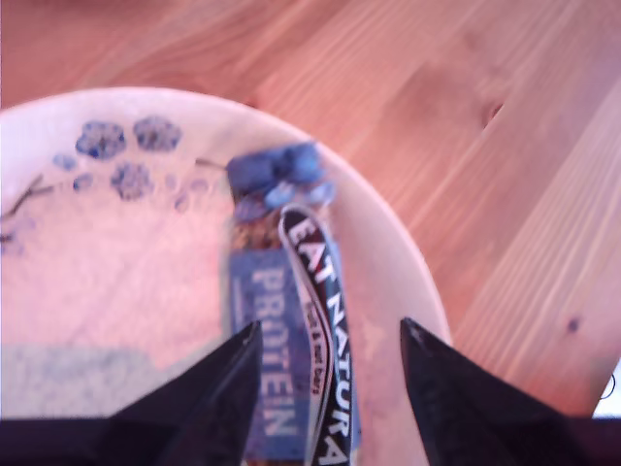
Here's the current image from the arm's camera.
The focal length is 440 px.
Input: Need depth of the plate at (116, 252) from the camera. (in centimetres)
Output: Somewhere near 15.9cm.
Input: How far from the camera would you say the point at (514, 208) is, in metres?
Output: It's roughly 0.225m from the lens.
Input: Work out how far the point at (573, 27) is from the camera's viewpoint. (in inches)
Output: 10.4in from the camera.
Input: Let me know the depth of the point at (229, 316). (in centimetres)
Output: It's about 16.6cm away.
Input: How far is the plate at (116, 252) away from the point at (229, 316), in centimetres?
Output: Roughly 4.6cm in a straight line.
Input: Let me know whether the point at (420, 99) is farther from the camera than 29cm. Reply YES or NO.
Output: NO
